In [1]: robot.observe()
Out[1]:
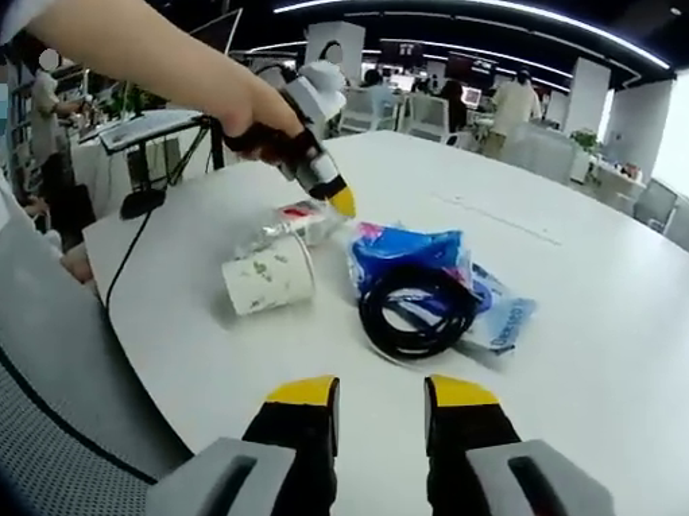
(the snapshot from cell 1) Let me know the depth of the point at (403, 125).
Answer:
3.00 metres.
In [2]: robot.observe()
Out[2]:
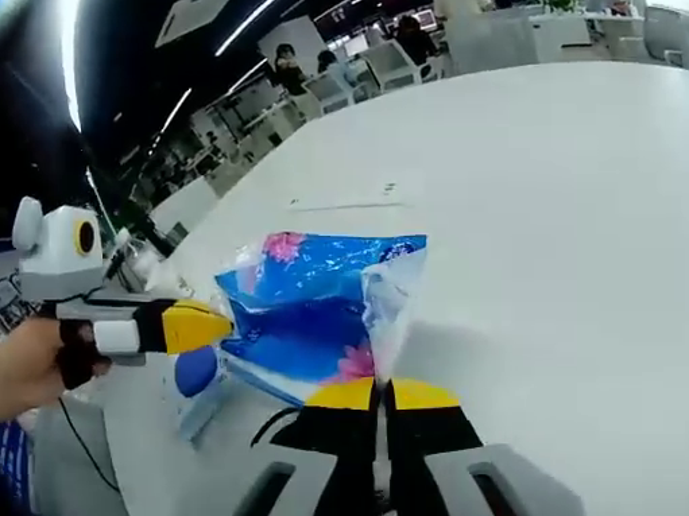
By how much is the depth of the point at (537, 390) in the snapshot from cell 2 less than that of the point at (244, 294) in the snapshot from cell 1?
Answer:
0.13 metres.
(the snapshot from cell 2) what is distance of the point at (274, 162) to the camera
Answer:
0.86 metres.
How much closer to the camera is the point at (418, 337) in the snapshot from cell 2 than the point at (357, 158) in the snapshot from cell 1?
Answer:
0.56 metres.
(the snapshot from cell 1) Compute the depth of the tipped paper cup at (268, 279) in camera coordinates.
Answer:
0.25 metres.
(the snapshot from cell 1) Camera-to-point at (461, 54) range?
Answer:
2.53 metres.
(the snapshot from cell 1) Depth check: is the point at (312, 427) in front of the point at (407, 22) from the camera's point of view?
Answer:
Yes.
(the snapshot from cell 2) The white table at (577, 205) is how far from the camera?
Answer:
0.19 metres.
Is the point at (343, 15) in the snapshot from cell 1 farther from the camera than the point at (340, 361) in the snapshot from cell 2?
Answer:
Yes.
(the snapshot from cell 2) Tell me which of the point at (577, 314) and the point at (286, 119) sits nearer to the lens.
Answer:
The point at (577, 314).
